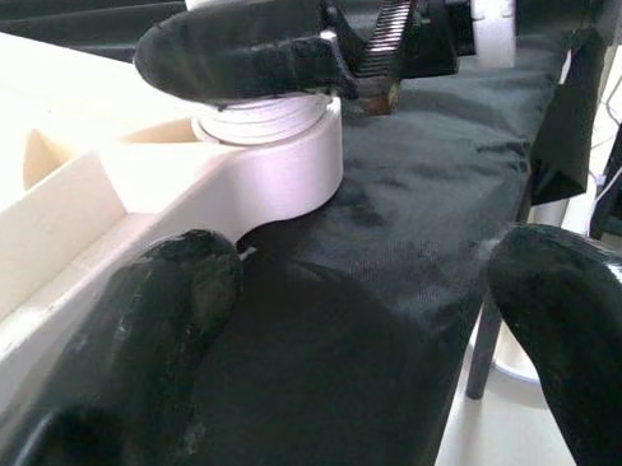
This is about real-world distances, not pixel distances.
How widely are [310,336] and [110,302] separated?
9.7 centimetres

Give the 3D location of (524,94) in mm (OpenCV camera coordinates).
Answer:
(105, -68, 252)

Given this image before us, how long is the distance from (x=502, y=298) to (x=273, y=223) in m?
0.122

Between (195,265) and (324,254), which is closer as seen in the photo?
(195,265)

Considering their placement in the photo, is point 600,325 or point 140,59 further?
point 140,59

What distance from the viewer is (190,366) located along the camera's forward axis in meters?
0.075

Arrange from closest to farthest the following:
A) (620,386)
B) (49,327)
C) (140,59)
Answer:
(620,386), (49,327), (140,59)

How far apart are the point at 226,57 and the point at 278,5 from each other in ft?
0.065

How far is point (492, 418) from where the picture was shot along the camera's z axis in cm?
82.8

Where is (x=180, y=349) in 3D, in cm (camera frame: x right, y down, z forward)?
(-1.8, 1.6, 7.2)

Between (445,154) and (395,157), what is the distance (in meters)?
0.021

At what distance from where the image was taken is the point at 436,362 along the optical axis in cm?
15.0

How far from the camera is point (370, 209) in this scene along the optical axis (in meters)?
0.203

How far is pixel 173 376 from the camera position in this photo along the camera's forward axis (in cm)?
6.9

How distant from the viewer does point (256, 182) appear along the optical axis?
188mm

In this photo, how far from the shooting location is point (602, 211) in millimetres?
837

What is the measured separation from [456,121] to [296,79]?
0.423 ft

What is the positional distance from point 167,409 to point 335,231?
13.6 cm

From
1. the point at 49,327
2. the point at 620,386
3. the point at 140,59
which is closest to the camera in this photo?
the point at 620,386

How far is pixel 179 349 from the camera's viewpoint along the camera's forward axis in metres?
0.071

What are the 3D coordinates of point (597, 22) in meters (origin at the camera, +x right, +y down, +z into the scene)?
(0.077, -0.056, 0.135)

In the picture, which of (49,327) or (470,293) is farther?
(470,293)

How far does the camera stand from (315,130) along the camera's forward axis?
0.185 meters
